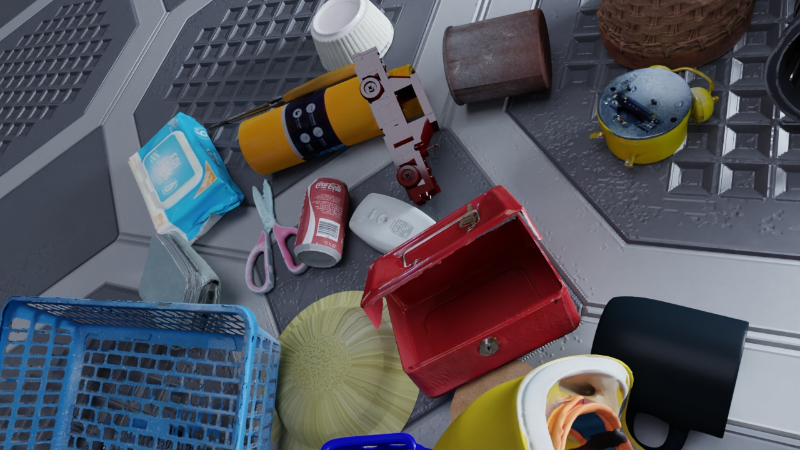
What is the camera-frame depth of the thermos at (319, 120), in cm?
72.0
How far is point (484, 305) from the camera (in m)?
0.453
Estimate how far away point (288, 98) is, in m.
0.746
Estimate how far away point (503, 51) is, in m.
0.607
